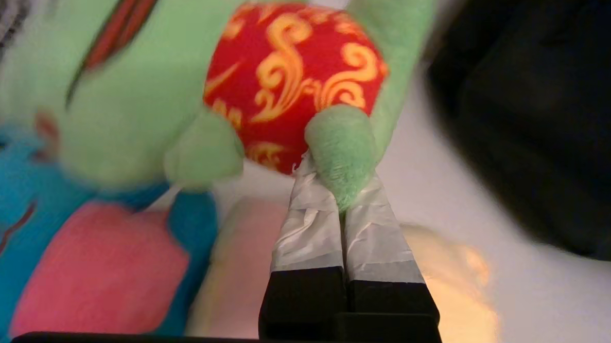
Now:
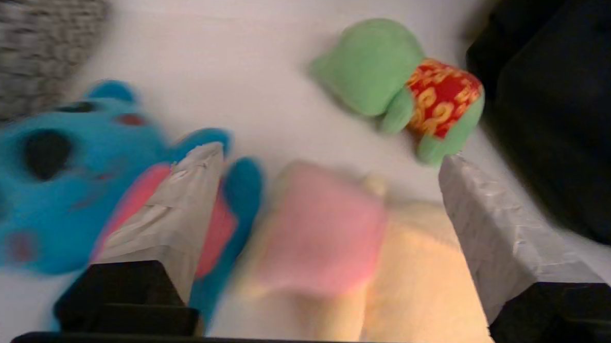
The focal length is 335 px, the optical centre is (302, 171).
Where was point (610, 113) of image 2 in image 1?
[569, 123]
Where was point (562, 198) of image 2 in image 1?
[535, 210]
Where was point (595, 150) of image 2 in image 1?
[560, 160]
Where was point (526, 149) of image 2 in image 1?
[494, 164]
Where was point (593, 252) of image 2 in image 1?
[572, 264]
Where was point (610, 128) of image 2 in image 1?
[571, 137]
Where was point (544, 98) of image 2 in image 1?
[505, 111]
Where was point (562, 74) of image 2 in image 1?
[519, 88]
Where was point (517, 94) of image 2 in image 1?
[479, 109]
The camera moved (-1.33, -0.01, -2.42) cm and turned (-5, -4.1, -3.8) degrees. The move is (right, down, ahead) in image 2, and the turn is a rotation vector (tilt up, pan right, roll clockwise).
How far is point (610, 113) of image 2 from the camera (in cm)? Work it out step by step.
Match in image 1: (569, 123)
Lens distortion: small
Corrected for the turn = (569, 123) rotated by (5, 4.1, 3.8) degrees = (619, 109)
Parallax in x = 619 - 610 = 9 px, too small to triangulate
Depth: about 34.1 cm
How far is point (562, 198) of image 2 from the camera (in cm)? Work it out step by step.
Match in image 1: (535, 210)
Lens distortion: small
Corrected for the turn = (535, 210) rotated by (5, 4.1, 3.8) degrees = (568, 199)
Parallax in x = 568 - 562 = 6 px, too small to triangulate
Depth: about 35.8 cm
